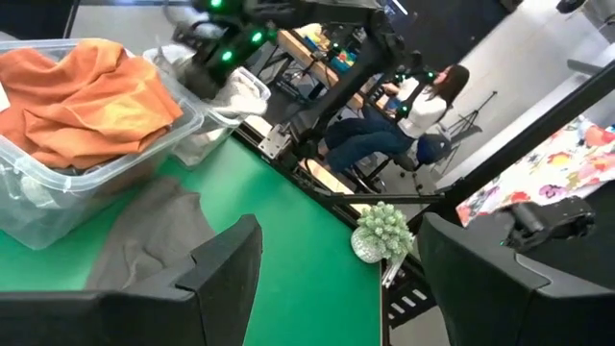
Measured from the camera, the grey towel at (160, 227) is 479 millimeters away.
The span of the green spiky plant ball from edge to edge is 114 millimeters.
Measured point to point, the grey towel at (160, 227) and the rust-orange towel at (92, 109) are 198 millimeters apart.
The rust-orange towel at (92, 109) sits 363 millimeters from the camera.
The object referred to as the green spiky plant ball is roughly 172 millimeters long.
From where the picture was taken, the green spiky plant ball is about 832 millimeters away.
